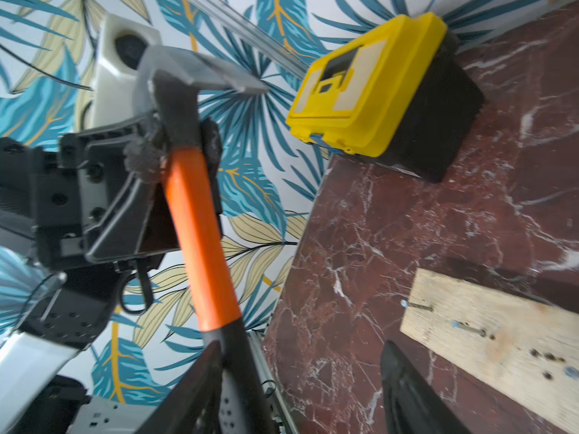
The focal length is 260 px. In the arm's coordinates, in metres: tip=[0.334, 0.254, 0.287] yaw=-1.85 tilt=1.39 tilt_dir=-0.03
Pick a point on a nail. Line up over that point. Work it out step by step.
Nail: at (461, 326)
Where the gripper would land: (559, 425)
Offset right in the picture ≈ -0.037 m
Offset up in the picture ≈ 0.079 m
Picture right, in the arm's axes = (cos(yaw), sin(yaw)) = (cos(-1.85), sin(-1.85)) = (-0.276, -0.961)
Picture up, in the arm's axes = (-sin(yaw), cos(yaw)) = (0.961, -0.276)
Move = offset right × picture right + offset up × picture up = -0.037 × (-0.276, -0.961) + 0.079 × (0.961, -0.276) = (0.086, 0.014) m
Target = tip + move = (0.334, 0.254) + (0.086, 0.014) = (0.420, 0.268) m
Distance to move = √(0.086² + 0.014²) = 0.087 m
Lined up already (within 0.02 m)? 0.087 ≥ 0.02, so no
